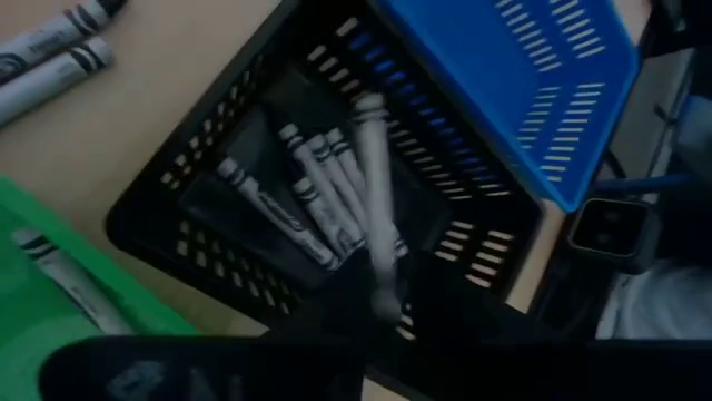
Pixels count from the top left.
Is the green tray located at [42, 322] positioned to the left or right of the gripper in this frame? Left
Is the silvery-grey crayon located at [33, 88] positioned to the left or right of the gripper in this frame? Left
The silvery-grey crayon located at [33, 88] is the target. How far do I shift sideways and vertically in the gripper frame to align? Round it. Left 12 cm / up 5 cm
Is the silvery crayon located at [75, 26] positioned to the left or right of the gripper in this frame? Left
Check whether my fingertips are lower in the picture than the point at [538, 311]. No
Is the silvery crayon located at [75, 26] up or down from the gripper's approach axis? Up
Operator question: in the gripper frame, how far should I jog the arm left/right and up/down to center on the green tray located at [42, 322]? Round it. Left 12 cm / down 3 cm
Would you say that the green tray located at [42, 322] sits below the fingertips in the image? Yes
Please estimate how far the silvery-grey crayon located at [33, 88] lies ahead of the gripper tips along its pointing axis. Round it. About 3 cm
